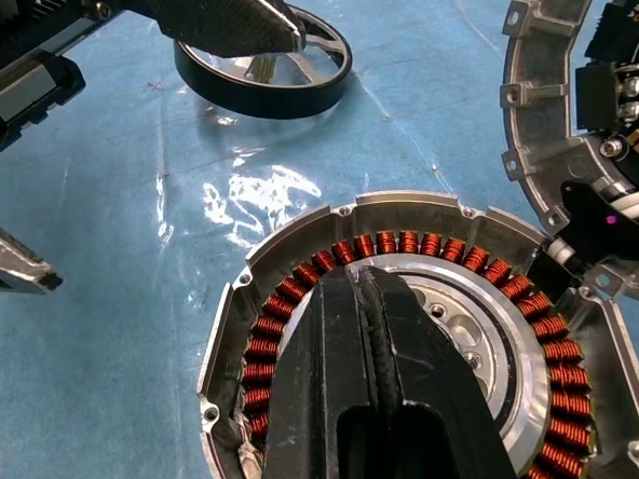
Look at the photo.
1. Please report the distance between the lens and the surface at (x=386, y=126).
20.1 centimetres
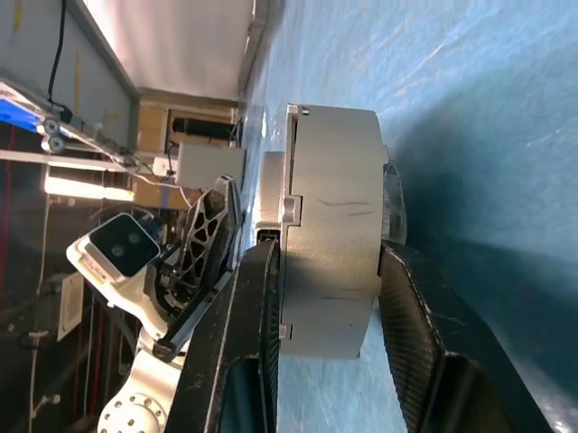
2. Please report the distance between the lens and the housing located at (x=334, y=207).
9.1 centimetres
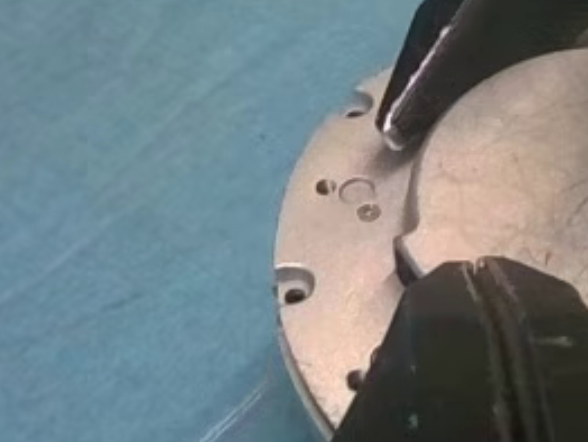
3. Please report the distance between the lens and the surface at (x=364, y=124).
14.3 centimetres
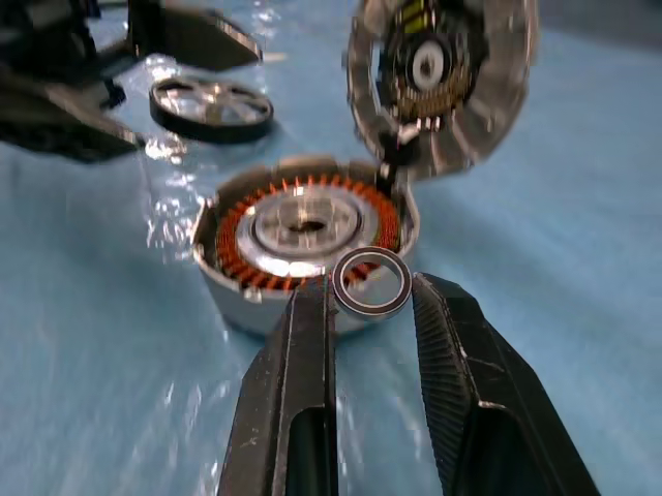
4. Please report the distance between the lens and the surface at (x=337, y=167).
19.7 centimetres
